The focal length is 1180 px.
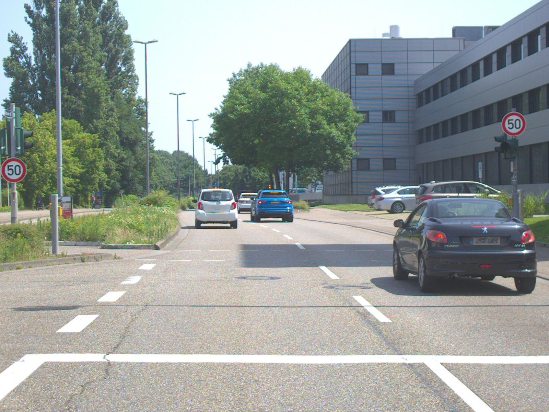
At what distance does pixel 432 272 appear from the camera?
1725cm

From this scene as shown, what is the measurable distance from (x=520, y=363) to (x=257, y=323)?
3763mm

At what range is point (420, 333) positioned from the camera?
12443 millimetres

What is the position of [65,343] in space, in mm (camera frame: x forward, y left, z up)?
(11394, 2028, -1326)

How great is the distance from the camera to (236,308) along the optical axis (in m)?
14.9

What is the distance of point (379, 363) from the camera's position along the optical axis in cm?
1032

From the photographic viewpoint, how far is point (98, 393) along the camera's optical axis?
8.68m

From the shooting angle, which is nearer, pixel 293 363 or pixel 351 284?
pixel 293 363

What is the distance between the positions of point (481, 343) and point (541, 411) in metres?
3.57

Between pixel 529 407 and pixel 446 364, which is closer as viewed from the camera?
pixel 529 407

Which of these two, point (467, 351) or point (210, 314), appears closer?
point (467, 351)

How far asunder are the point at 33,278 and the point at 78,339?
8217 mm

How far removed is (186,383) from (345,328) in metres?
3.93

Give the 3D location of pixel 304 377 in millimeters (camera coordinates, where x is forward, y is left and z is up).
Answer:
(9535, -245, -1375)

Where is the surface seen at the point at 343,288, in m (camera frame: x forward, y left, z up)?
(18.12, -1.06, -1.27)

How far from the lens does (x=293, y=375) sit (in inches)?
385

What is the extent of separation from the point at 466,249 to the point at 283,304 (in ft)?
8.34

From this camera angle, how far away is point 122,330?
12517 millimetres

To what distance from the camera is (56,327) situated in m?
12.8

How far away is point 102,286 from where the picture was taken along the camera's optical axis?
60.1 feet

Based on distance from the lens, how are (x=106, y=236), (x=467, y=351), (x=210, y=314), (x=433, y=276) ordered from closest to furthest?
(x=467, y=351) → (x=210, y=314) → (x=433, y=276) → (x=106, y=236)

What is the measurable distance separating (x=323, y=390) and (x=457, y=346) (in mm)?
2817

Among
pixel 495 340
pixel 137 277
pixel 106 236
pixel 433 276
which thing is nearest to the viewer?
pixel 495 340
